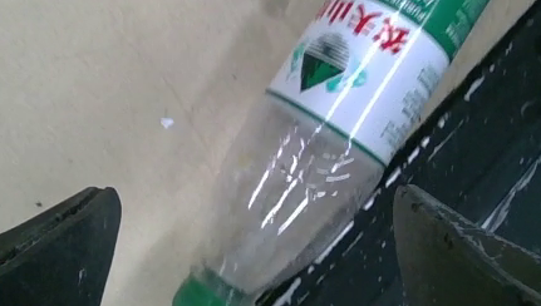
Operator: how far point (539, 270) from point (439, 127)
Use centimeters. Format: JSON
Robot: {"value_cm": 22}
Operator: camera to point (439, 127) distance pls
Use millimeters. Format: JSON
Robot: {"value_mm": 297}
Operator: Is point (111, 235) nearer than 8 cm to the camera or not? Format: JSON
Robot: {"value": false}
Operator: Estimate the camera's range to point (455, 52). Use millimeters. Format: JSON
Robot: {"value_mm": 222}
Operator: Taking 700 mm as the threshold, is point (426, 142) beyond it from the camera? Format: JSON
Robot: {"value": false}
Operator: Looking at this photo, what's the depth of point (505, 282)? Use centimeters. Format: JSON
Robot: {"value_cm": 8}
